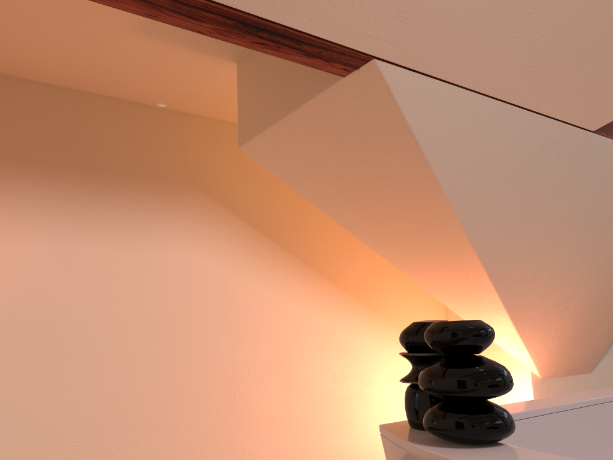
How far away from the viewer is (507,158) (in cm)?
185

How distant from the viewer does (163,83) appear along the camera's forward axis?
228cm

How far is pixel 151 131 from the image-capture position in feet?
8.06

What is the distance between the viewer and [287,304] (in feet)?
8.82

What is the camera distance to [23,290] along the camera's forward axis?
80.4 inches

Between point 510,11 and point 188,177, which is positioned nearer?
point 510,11

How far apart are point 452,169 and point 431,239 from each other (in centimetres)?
40

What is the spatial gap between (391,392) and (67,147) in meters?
2.07

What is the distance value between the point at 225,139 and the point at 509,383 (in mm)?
2098

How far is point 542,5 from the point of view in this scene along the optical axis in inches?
57.5

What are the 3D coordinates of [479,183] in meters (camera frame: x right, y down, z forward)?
(0.60, -0.23, 1.84)

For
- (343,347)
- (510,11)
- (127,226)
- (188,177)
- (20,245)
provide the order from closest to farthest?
(510,11) → (20,245) → (127,226) → (188,177) → (343,347)

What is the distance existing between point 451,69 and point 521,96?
1.09 feet

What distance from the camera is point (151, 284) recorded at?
2.32 meters

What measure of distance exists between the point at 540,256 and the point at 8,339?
215cm

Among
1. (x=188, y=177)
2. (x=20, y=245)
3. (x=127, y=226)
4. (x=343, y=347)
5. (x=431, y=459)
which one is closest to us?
(x=431, y=459)

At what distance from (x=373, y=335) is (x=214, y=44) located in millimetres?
1745

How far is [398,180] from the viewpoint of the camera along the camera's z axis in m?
1.82

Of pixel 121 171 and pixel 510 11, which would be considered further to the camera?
pixel 121 171

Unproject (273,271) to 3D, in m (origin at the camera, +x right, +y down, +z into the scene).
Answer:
(-0.17, 0.10, 2.68)

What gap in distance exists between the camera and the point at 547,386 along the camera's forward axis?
2.89 metres

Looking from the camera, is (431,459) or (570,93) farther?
(570,93)

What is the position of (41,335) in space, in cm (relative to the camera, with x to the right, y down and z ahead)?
(-103, 33, 205)
